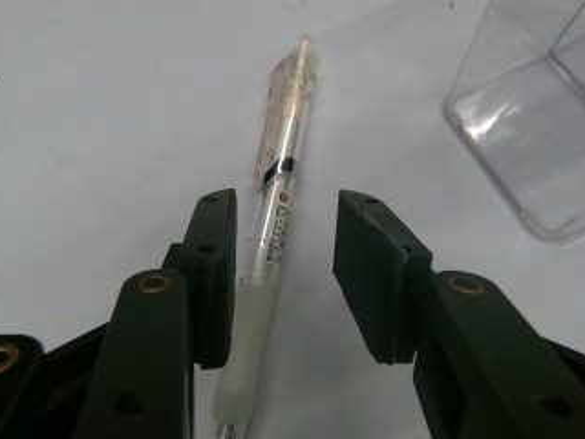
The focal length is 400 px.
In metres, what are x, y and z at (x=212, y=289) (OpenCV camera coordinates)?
(-0.015, 0.014, 0.075)

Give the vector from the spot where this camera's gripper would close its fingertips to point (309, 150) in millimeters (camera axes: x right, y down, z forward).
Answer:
(5, -26, 30)

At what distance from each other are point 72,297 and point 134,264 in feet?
0.08

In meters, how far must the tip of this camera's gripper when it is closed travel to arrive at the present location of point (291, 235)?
0.02

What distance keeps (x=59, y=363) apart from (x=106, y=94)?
0.13 m

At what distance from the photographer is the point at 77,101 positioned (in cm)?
15.9

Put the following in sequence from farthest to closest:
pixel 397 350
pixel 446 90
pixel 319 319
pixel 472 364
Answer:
pixel 446 90 > pixel 319 319 > pixel 397 350 > pixel 472 364

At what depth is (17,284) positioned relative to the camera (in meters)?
0.13

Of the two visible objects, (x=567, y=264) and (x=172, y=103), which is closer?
(x=567, y=264)

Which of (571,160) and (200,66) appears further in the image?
(200,66)

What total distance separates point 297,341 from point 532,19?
0.14m

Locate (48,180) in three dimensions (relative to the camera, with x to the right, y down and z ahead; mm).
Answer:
(-96, -15, 147)

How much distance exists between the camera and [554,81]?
14.2 cm

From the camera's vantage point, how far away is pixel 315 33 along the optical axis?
0.522 feet

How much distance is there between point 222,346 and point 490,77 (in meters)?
0.13

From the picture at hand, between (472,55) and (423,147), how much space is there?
42mm

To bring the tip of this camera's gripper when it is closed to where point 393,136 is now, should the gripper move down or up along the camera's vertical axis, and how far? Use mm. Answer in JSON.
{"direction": "up", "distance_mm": 31}

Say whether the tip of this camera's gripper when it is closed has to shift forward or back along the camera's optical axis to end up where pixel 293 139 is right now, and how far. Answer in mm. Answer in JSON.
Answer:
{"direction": "forward", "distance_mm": 26}

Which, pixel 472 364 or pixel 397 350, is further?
pixel 397 350

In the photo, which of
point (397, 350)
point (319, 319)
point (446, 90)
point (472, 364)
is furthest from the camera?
point (446, 90)

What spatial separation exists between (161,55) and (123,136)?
40 mm

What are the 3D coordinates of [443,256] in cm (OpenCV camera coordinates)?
(4.6, 1.2, 12.6)

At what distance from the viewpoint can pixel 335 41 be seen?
0.515ft

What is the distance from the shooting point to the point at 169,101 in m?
0.15

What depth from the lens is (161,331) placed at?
6.1 cm

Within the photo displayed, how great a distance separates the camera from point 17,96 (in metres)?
0.16

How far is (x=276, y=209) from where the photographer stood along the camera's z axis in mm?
129
